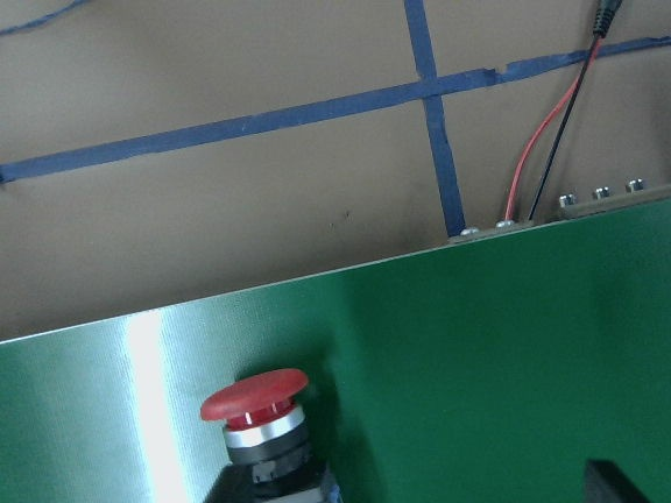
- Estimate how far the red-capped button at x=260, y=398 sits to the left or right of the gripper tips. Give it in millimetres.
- left 53 mm
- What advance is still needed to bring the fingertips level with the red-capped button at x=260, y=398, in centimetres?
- 3.6 cm
